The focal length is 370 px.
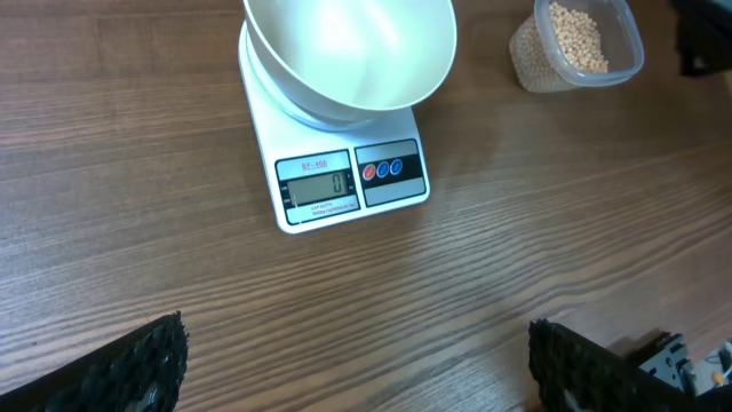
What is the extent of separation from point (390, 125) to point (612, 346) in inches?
15.10

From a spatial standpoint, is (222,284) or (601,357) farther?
(222,284)

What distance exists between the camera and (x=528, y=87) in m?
0.457

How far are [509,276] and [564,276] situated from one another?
0.085m

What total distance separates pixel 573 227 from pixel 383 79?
30.5 cm

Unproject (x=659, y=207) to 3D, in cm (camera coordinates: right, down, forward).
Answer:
(42.5, 0.1, 53.5)

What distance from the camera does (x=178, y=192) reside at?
28.9 centimetres

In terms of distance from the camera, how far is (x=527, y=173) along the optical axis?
0.442 m

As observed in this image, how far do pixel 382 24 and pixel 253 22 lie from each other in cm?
15.1

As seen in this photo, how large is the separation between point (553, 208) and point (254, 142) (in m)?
0.352

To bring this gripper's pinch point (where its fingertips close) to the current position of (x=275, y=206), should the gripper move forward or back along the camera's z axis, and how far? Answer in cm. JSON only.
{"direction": "forward", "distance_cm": 20.6}

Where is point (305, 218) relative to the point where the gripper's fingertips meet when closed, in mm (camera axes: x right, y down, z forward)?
(-50, -24, 215)

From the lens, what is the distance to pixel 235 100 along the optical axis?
12.56 inches

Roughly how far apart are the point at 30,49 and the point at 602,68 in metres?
0.591

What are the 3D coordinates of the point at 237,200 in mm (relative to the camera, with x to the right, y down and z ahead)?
(-107, -5, 305)

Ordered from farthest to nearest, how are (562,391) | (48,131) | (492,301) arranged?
(492,301)
(48,131)
(562,391)

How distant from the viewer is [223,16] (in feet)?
1.077

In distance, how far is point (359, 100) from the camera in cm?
32.0

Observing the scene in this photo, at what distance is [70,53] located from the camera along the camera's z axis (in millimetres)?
277

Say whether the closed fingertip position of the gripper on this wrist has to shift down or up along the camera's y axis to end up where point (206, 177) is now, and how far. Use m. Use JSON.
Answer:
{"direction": "up", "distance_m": 0.057}

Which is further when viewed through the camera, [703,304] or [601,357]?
[703,304]

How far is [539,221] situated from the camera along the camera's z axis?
43.6 centimetres

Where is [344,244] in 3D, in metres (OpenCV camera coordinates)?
(-0.020, 0.034, 0.336)

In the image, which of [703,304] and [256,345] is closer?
[256,345]

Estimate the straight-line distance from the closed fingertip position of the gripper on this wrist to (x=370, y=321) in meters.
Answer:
0.247

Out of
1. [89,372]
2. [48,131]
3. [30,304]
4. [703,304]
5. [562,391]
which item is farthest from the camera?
[703,304]

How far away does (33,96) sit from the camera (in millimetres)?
263
